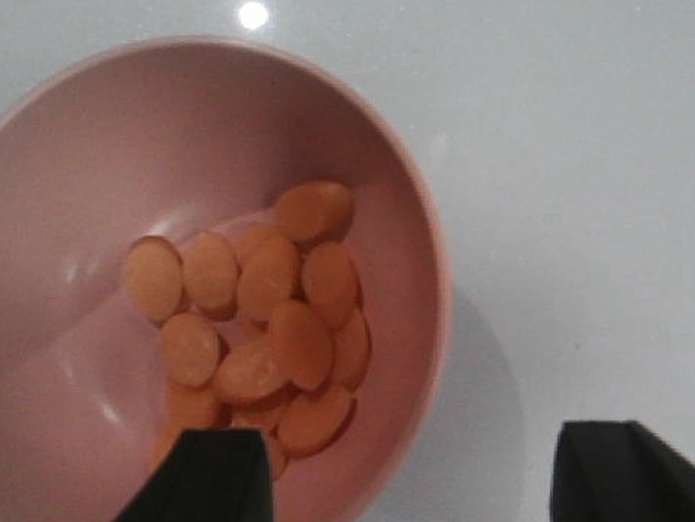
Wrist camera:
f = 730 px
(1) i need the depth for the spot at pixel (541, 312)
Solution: Roughly 22.9 cm
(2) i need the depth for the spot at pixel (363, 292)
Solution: Roughly 22.5 cm
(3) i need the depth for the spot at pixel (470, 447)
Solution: Roughly 22.3 cm
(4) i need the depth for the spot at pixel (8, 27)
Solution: Roughly 27.2 cm
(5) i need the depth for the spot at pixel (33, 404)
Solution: Roughly 21.8 cm
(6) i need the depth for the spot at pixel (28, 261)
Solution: Roughly 22.6 cm
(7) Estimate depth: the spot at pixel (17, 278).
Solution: Roughly 22.4 cm
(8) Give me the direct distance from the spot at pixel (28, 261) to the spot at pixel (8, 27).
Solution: Roughly 9.9 cm
